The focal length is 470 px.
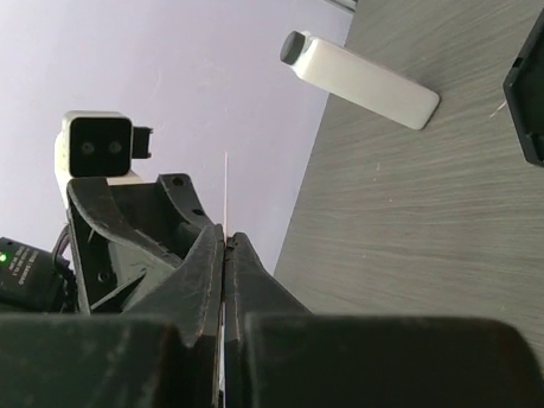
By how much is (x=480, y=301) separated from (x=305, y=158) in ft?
1.71

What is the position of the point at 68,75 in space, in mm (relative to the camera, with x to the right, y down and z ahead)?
(-353, -223, 767)

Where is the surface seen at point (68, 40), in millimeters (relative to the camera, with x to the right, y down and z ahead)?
(-355, -284, 768)

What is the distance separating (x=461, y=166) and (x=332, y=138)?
330 millimetres

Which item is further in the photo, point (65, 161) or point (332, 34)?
point (332, 34)

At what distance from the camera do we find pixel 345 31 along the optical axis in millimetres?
944

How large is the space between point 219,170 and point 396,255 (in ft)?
1.41

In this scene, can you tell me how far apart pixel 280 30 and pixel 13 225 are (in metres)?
0.60

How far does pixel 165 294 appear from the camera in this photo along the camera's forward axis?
0.299 feet

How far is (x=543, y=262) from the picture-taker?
1.126 feet

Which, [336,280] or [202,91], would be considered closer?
[336,280]

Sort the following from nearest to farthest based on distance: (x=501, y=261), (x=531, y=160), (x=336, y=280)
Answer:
(x=531, y=160)
(x=501, y=261)
(x=336, y=280)

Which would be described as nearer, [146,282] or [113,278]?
[146,282]

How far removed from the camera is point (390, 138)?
23.53 inches

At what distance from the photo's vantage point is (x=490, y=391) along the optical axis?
0.109 feet

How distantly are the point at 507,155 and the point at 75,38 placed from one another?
69.9cm

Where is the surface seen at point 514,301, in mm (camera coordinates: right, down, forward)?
(176, 71, 353)

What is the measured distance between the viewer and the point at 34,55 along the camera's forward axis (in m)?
0.75

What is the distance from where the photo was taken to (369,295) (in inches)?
20.60

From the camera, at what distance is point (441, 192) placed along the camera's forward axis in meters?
0.47

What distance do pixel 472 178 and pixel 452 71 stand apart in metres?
0.15

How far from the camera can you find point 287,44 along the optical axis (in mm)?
508

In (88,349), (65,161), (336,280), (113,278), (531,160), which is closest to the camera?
(88,349)
